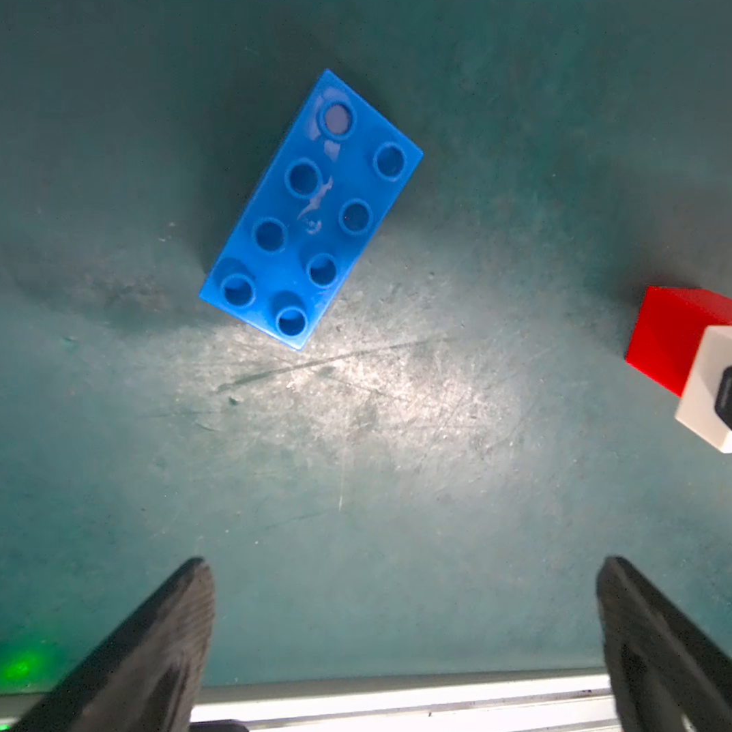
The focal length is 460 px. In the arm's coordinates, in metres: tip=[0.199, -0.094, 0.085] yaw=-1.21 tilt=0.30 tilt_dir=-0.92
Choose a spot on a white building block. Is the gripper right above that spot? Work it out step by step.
White building block: at (731, 344)
Going straight down, the gripper lands at: (344, 407)
Gap right in the image ≈ 0.110 m
Gap up in the image ≈ 0.029 m
Image right, in the arm's axes = (cos(yaw), sin(yaw)) = (cos(-1.21), sin(-1.21)) = (0.353, -0.936)
Image up, in the arm's axes = (-sin(yaw), cos(yaw)) = (0.936, 0.353)
Move = gap right × image right + gap up × image up = 0.110 × (0.353, -0.936) + 0.029 × (0.936, 0.353) = (0.066, -0.093) m
Goal = tip + move = (0.199, -0.094) + (0.066, -0.093) = (0.265, -0.187) m
Distance to move = √(0.066² + (-0.093)²) = 0.114 m
Lined up (within 0.02 m)? 0.114 ≥ 0.02, so no
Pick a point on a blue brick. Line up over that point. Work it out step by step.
Blue brick: at (344, 162)
Going straight down, the gripper lands at: (344, 407)
Gap right in the image ≈ 0.001 m
Gap up in the image ≈ 0.077 m
Image right, in the arm's axes = (cos(yaw), sin(yaw)) = (cos(-1.21), sin(-1.21)) = (0.353, -0.936)
Image up, in the arm's axes = (-sin(yaw), cos(yaw)) = (0.936, 0.353)
Move = gap right × image right + gap up × image up = 0.001 × (0.353, -0.936) + 0.077 × (0.936, 0.353) = (0.072, 0.026) m
Goal = tip + move = (0.199, -0.094) + (0.072, 0.026) = (0.271, -0.068) m
Distance to move = √(0.072² + 0.026²) = 0.077 m
Lined up already (within 0.02 m)? 0.077 ≥ 0.02, so no
